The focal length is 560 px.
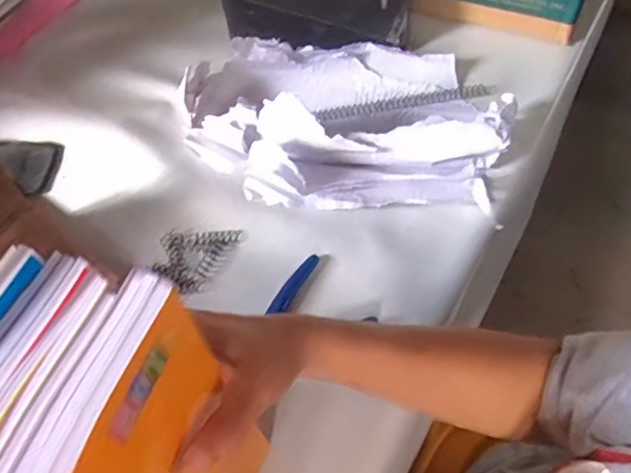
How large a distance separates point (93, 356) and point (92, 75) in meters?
0.549

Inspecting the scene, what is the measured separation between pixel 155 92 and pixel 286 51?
0.166 meters

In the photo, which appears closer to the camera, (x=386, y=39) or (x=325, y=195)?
(x=325, y=195)

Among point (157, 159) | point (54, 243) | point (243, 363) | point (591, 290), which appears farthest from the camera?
point (591, 290)

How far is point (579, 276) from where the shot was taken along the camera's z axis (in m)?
1.332

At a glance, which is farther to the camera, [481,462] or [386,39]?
[386,39]

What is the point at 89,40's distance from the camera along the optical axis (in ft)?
2.253

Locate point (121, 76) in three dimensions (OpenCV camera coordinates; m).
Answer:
(-0.228, -0.188, 0.652)

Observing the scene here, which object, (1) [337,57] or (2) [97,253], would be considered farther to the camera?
(1) [337,57]

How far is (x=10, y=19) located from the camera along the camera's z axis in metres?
0.699

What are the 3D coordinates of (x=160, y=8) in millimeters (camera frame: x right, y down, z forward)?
(-196, -288, 701)

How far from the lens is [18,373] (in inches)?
7.88

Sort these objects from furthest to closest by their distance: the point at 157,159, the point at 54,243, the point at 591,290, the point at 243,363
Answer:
the point at 591,290 > the point at 157,159 > the point at 54,243 > the point at 243,363

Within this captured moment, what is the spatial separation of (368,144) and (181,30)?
1.029 feet

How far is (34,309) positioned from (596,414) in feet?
0.934

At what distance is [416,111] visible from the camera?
1.928 feet

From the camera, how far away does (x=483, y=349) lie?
14.19 inches

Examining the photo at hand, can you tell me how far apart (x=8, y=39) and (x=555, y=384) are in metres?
0.708

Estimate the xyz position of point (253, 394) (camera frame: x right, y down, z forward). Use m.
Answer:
(-0.031, 0.078, 0.275)

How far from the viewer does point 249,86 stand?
59.0cm

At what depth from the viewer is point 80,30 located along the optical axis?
27.40 inches

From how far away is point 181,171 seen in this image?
1.814ft

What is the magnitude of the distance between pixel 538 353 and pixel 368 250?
0.589ft
